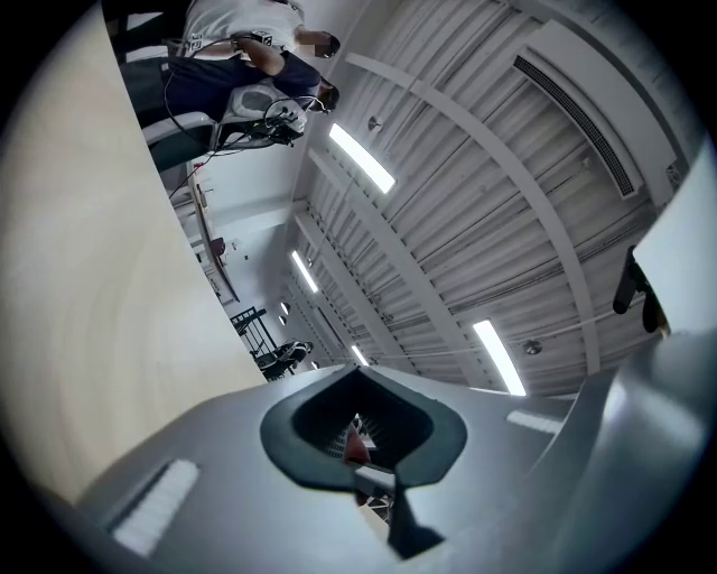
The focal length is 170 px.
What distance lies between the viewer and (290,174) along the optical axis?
2976 millimetres

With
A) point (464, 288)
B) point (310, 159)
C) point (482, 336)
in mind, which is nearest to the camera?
point (482, 336)

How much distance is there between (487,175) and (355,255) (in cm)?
260.2

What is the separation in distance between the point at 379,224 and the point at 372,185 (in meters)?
0.651

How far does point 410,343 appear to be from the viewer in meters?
3.372

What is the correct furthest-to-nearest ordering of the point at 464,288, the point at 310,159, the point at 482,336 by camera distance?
the point at 310,159 → the point at 464,288 → the point at 482,336

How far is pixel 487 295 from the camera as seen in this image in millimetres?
1865

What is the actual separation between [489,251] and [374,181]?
5.093 ft

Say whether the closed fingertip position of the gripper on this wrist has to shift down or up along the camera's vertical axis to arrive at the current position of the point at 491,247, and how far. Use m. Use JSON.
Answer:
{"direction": "up", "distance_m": 0.475}

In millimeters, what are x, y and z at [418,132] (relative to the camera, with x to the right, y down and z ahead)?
(764, -1853, 1589)

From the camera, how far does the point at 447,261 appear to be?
2123 millimetres

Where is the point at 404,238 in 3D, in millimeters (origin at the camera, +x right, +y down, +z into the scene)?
(742, -690, 2466)

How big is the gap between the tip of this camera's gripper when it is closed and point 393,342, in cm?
383.3

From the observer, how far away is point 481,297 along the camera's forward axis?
1.943m

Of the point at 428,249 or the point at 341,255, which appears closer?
the point at 428,249

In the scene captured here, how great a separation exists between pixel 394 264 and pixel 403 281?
0.512 metres

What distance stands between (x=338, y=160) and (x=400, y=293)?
267.2 centimetres

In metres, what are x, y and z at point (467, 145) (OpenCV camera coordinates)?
(1.199, -1.490, 1.307)

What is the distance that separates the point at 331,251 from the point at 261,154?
2413 millimetres

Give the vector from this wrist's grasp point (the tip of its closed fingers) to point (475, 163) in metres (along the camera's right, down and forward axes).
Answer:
(1.270, -1.344, 1.240)

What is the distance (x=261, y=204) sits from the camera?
10.496 feet

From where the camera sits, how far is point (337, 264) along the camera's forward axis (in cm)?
381.5

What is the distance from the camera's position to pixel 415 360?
11.292 feet

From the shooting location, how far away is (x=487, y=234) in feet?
5.261

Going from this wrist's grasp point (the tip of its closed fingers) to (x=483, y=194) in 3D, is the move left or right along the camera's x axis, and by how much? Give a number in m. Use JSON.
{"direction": "right", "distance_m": 1.378}

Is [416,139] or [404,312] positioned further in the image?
[404,312]

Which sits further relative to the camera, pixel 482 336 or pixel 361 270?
pixel 361 270
